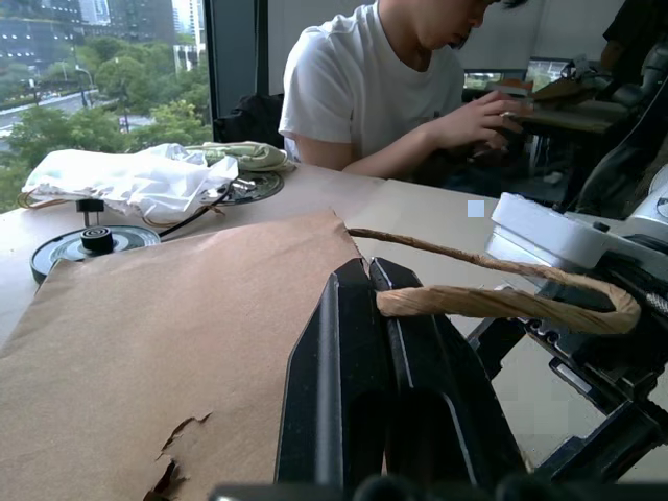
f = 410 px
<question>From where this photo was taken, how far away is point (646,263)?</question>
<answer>roughly 0.130 meters</answer>
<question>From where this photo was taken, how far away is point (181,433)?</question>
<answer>roughly 0.113 meters</answer>
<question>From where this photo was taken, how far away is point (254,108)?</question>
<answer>roughly 0.914 meters</answer>
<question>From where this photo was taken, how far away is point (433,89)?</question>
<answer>roughly 0.848 meters</answer>
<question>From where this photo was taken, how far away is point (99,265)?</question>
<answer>roughly 0.189 meters</answer>
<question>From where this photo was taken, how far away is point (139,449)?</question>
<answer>roughly 0.111 meters</answer>
